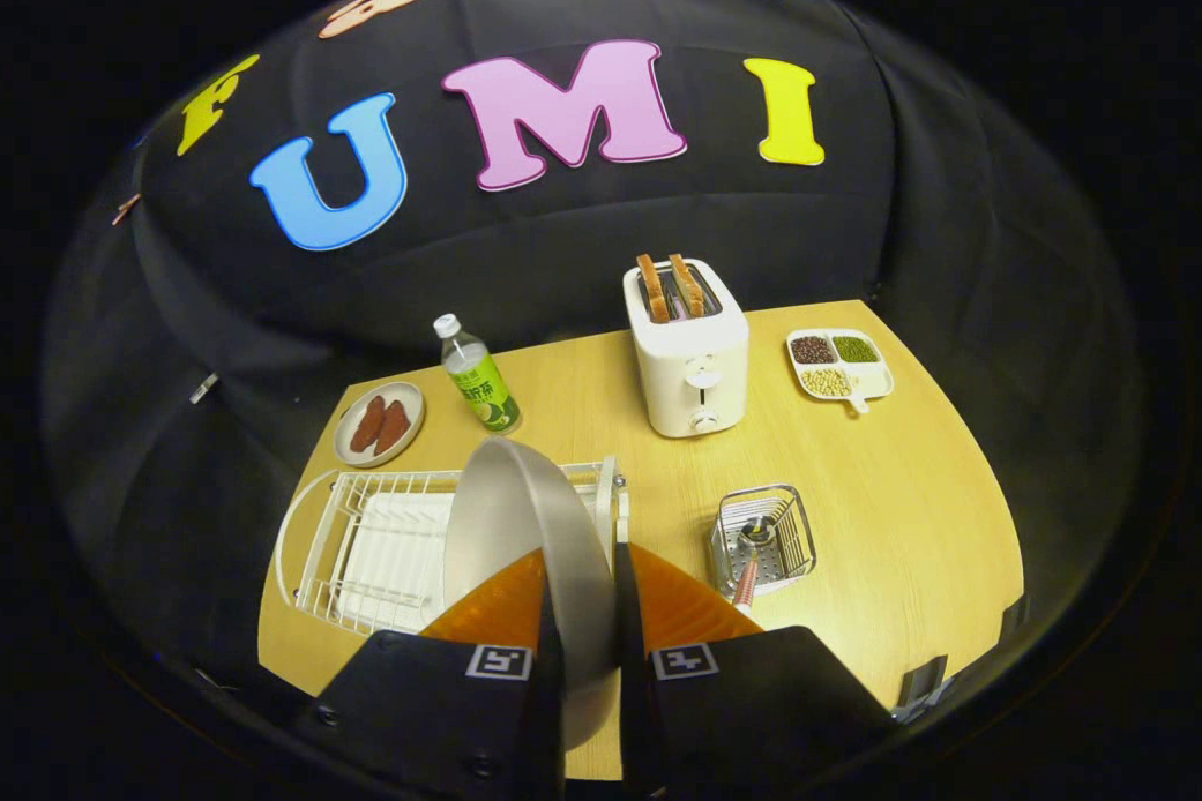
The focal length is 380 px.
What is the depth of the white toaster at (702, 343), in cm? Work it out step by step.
Real span ≈ 11.5 cm
Endpoints: (637, 357), (747, 334)
Apparent span = sqrt((747 - 637)^2 + (357 - 334)^2) = 112 px
Distance = focal length * real span / apparent span = 380 * 11.5 / 112 = 39.0 cm
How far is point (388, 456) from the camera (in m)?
0.51
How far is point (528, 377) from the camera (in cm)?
61.1
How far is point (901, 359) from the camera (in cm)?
47.6
